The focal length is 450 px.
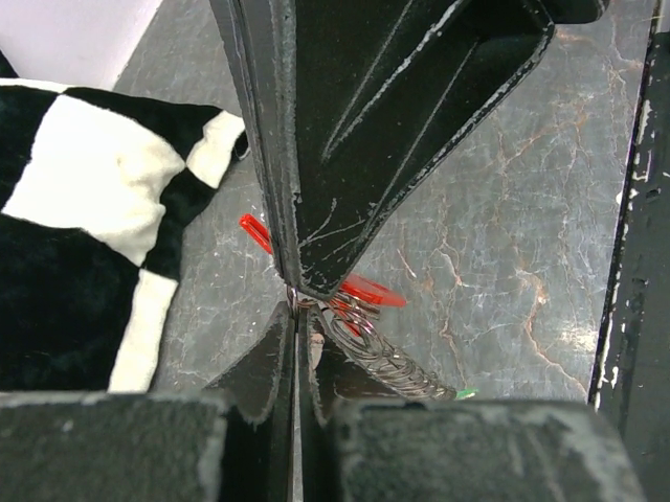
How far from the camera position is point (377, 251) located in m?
0.44

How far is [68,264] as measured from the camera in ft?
1.28

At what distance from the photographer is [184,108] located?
515 mm

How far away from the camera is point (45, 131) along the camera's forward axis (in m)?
0.42

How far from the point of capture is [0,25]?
0.57 m

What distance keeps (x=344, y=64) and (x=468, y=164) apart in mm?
381

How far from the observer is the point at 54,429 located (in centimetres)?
3.1

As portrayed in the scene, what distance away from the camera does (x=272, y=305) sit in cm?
45.4

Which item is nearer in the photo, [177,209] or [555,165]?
[555,165]

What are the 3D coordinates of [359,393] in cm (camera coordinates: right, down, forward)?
(0.4, 2.4, 7.6)

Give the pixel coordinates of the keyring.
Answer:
(376, 356)

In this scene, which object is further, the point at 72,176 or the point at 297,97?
the point at 72,176

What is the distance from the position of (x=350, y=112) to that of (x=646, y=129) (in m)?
0.41

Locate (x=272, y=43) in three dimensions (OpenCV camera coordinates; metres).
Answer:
(-0.011, -0.036, 0.078)

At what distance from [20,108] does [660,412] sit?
59.9 centimetres

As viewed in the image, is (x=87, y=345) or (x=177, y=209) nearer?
(x=87, y=345)

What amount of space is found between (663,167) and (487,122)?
0.15 metres

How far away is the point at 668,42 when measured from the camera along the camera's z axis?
43.2 centimetres
